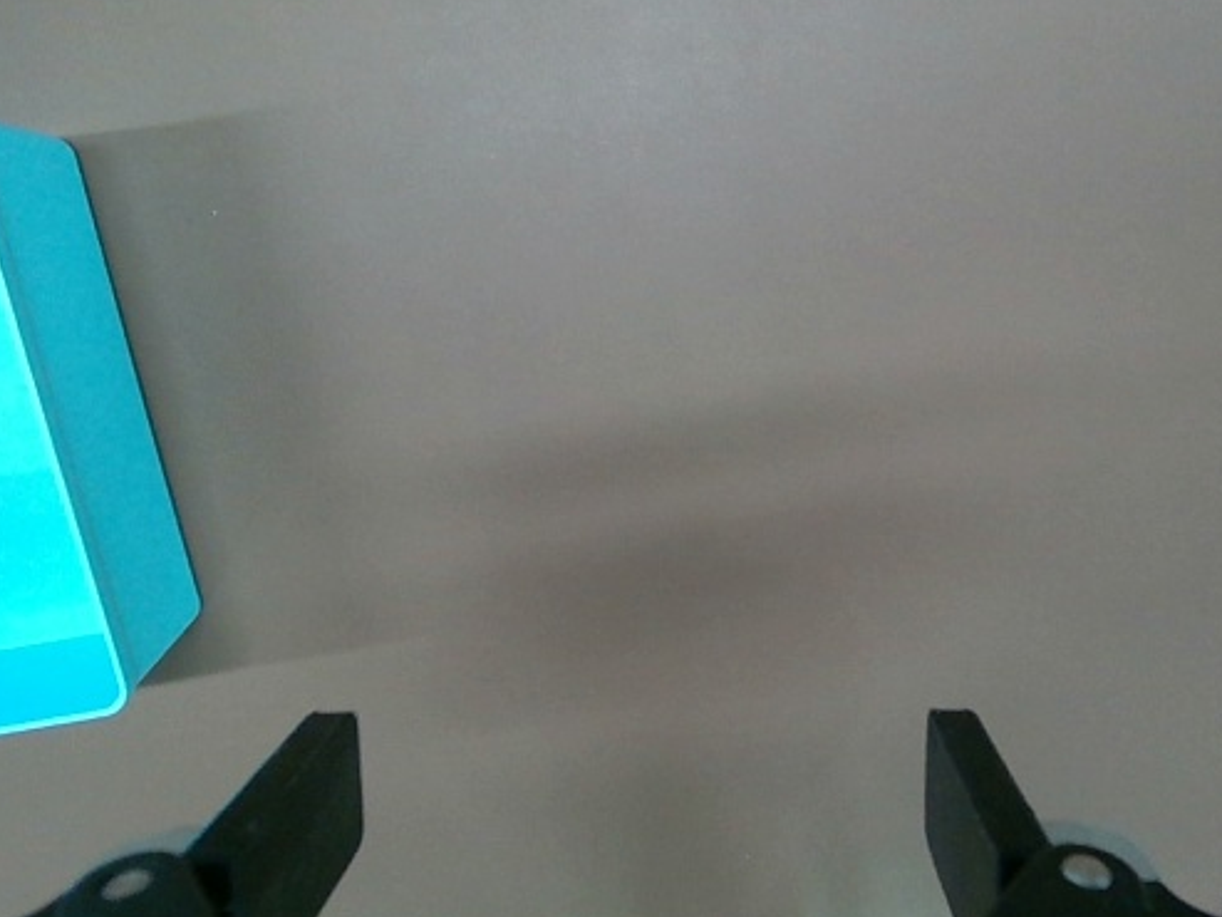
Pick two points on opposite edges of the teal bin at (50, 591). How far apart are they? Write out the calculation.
Real size ≈ 32.3 cm
Edges: (53, 140), (53, 722)
Apparent size = 722 - 140 = 582 px
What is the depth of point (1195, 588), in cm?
62.7
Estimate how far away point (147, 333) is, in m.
0.578
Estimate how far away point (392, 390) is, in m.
0.589
